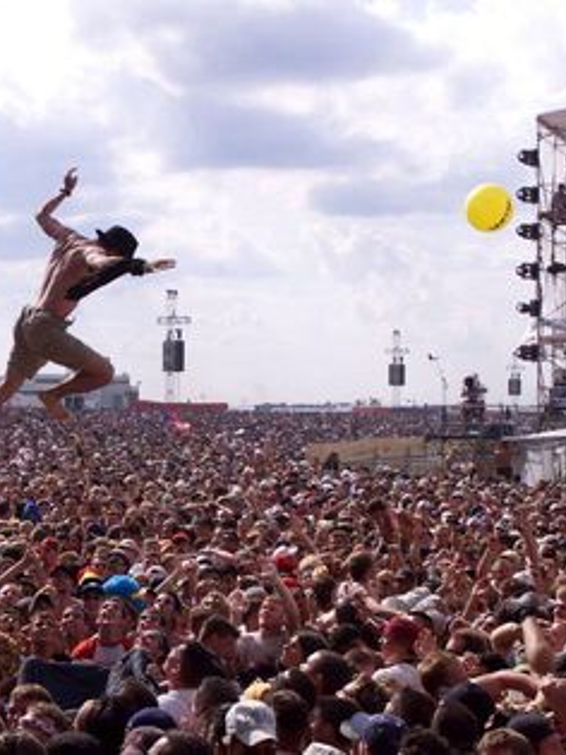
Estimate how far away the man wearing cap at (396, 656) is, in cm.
782.8
